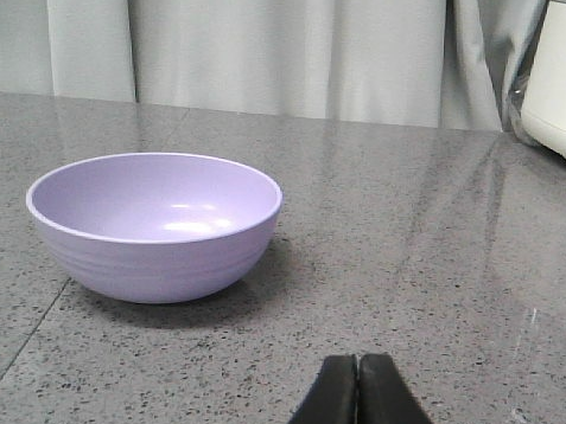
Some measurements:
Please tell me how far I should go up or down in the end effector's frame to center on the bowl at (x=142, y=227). 2.0in down.
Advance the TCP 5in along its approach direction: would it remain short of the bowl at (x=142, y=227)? Yes.
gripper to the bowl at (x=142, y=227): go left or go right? Left.
